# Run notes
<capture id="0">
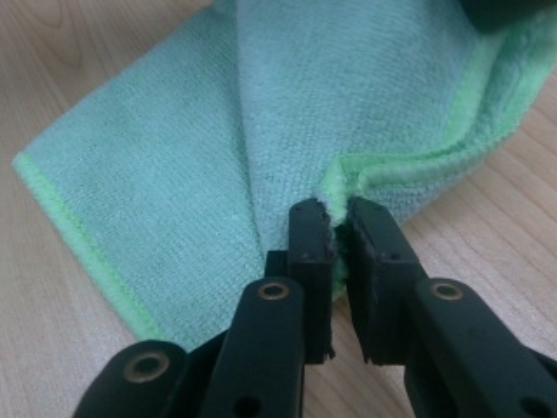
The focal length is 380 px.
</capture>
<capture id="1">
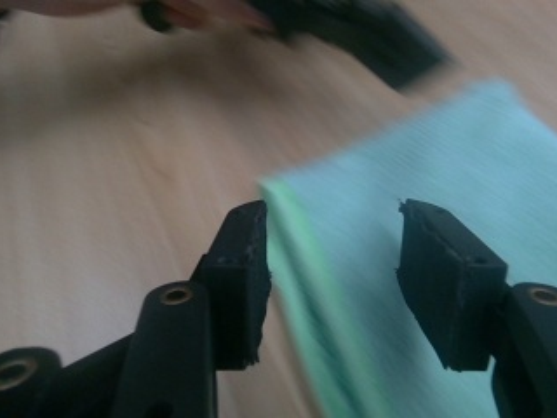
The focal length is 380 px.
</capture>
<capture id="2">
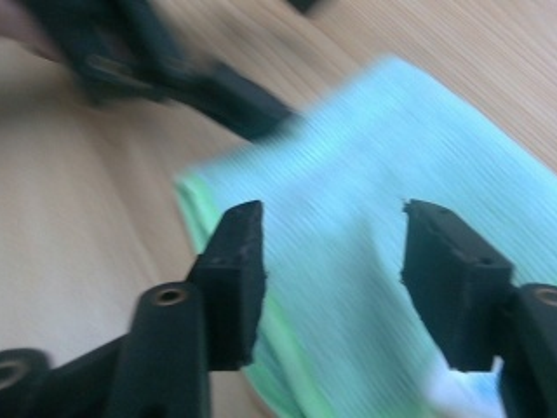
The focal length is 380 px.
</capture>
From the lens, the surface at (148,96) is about 13.2 cm away.
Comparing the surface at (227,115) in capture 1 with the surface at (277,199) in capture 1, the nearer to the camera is the surface at (277,199) in capture 1.
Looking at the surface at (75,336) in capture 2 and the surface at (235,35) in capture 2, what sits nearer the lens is the surface at (75,336) in capture 2.
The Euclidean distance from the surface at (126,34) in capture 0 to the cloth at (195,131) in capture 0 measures 9.3 cm.
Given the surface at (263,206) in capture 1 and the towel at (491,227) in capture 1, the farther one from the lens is the towel at (491,227) in capture 1.
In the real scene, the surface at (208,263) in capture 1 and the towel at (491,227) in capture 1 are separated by 12.6 cm, point to point.
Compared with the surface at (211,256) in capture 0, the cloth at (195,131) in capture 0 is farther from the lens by 3.3 cm.
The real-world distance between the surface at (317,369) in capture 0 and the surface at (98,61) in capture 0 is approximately 17.5 cm.
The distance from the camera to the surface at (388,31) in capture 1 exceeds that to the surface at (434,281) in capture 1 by 4.5 cm.
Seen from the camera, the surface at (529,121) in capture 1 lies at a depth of 17.0 cm.
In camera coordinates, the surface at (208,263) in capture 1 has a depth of 7.4 cm.
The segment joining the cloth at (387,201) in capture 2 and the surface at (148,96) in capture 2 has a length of 10.4 cm.
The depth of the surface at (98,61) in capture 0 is 19.0 cm.
